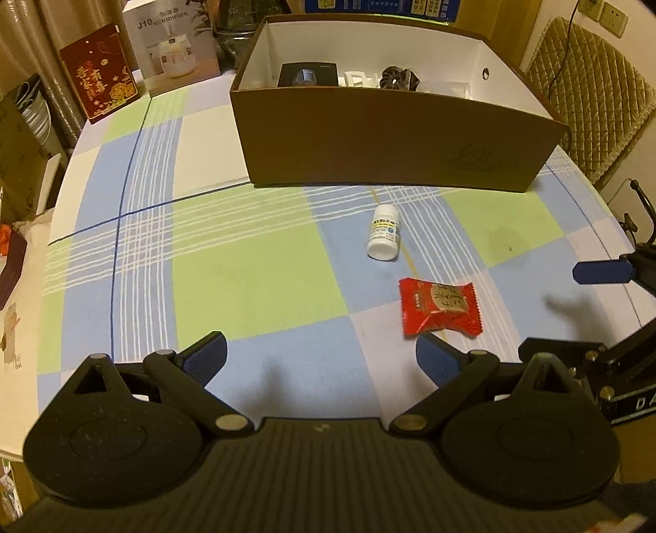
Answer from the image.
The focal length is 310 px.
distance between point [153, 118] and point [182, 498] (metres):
0.510
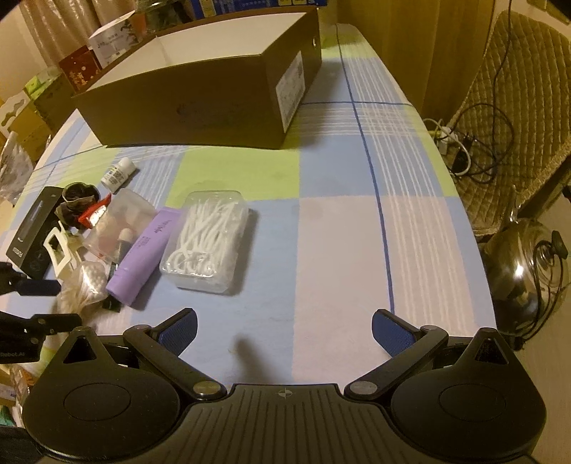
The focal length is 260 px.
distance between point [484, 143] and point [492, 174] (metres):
0.098
